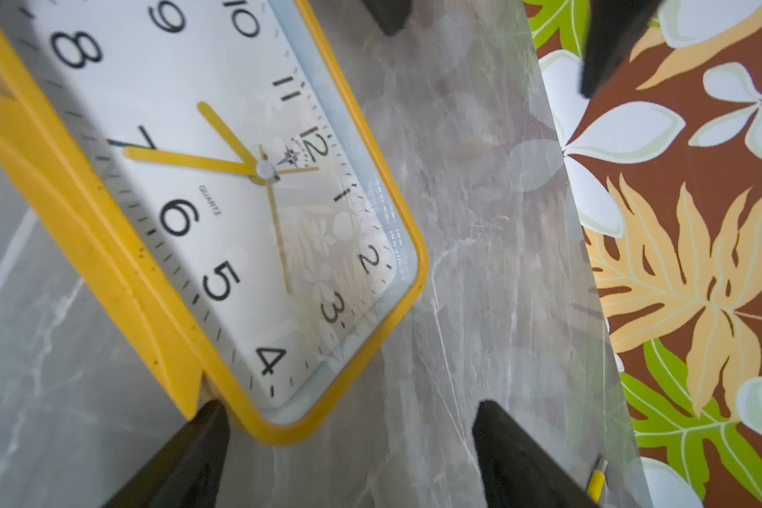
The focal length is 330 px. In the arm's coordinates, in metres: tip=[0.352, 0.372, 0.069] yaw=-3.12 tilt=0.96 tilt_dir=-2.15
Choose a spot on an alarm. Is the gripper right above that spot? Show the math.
Alarm: at (164, 112)
Spot straight below the gripper: (268, 390)
Error right in the picture ≈ -0.055 m
Error up in the picture ≈ 0.088 m
Picture right, in the arm's axes = (cos(yaw), sin(yaw)) = (cos(-3.12), sin(-3.12)) = (-1.000, -0.022)
Picture up, in the arm's axes = (-sin(yaw), cos(yaw)) = (0.022, -1.000)
Move = error right × picture right + error up × picture up = -0.055 × (-1.000, -0.022) + 0.088 × (0.022, -1.000) = (0.057, -0.087) m
Target = tip + move = (0.352, 0.372) + (0.057, -0.087) = (0.409, 0.285) m
Length of the move = √(0.057² + (-0.087)²) = 0.104 m
Lined up (within 0.02 m)? 0.104 ≥ 0.02, so no
